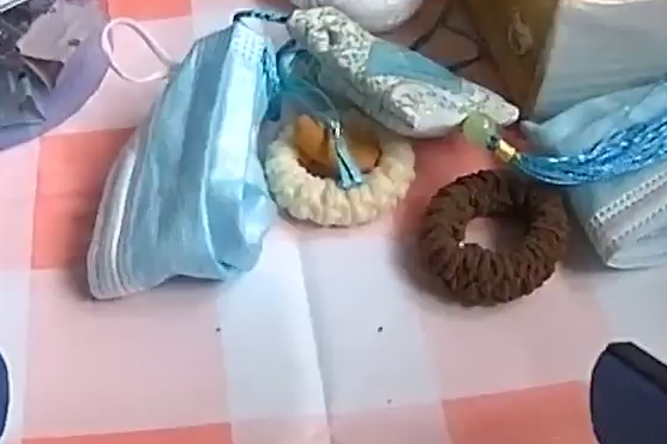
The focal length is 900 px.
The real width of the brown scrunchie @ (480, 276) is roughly 41 mm.
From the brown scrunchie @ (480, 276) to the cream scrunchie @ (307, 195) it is 56 mm.
